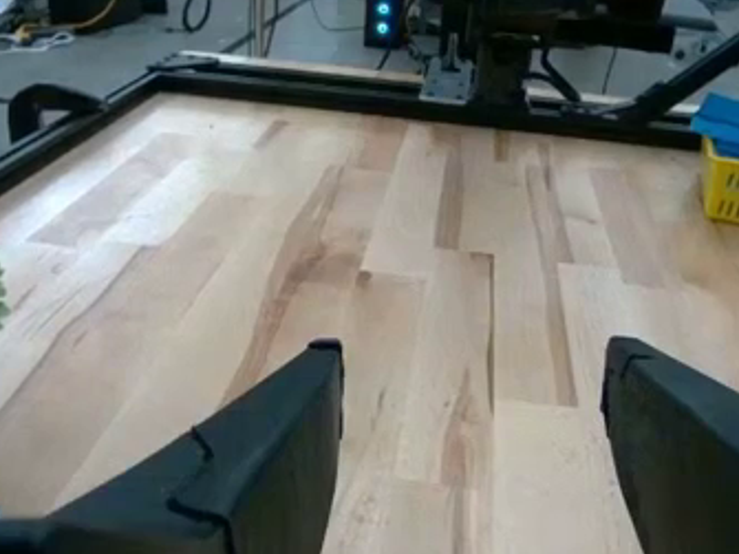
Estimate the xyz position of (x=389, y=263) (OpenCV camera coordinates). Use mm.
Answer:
(14, -9, 482)

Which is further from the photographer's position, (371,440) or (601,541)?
(371,440)

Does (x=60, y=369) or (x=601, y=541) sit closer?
(x=601, y=541)

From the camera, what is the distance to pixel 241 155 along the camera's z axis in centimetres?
63.3

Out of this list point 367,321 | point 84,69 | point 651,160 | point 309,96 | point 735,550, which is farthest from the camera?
point 84,69

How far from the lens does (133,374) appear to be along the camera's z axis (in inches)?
14.50

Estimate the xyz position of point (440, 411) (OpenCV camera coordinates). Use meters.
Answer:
(0.035, 0.066, 0.355)

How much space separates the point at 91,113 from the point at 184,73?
0.155 meters

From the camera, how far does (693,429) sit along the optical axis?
7.7cm

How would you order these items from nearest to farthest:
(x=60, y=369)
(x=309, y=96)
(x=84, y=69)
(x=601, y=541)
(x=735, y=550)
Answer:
(x=735, y=550)
(x=601, y=541)
(x=60, y=369)
(x=309, y=96)
(x=84, y=69)

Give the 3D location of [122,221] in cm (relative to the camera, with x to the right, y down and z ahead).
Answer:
(-17.3, -3.9, 51.2)

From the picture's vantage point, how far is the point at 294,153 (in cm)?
64.0

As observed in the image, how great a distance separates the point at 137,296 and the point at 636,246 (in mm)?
348

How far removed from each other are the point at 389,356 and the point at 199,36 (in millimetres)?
4594

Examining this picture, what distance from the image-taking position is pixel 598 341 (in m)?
0.412

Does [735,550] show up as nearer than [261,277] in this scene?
Yes

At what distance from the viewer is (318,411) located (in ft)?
0.283

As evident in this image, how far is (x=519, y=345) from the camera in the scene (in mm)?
407

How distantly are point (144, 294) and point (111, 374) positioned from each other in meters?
0.074

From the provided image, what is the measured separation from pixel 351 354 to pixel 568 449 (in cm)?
12.4

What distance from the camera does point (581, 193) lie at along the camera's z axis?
602mm

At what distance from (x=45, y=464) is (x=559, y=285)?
12.29 inches

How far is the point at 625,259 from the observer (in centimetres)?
50.2
